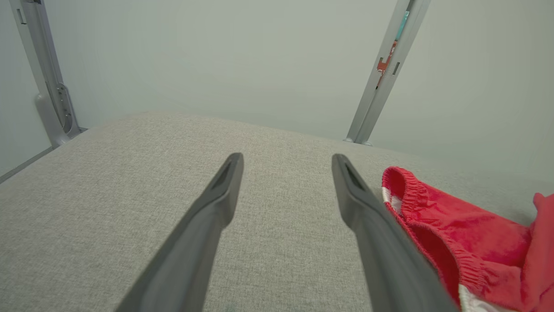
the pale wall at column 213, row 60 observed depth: 64.4 centimeters
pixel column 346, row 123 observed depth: 71.6 centimeters
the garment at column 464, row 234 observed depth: 22.0 centimeters
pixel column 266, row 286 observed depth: 17.9 centimeters
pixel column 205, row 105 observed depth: 72.2 centimeters
